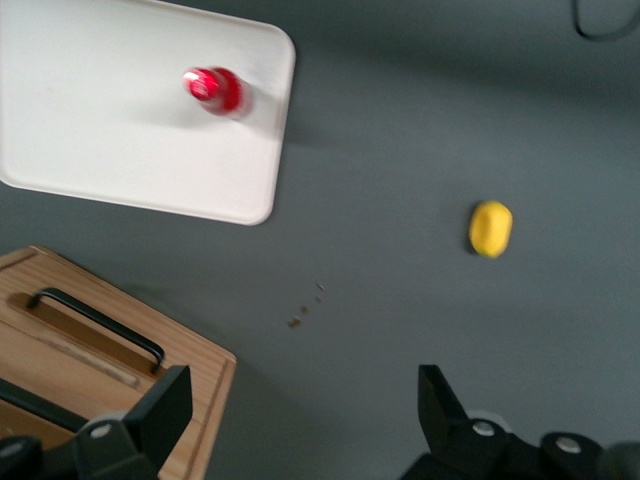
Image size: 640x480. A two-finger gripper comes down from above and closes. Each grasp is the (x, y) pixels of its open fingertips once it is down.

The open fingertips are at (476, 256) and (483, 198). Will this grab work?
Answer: Yes

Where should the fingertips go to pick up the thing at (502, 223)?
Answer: [[480, 256], [487, 198]]

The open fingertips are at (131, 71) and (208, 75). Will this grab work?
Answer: No

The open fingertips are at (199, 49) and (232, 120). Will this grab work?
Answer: Yes

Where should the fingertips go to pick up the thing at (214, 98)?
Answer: [[207, 122], [220, 52]]

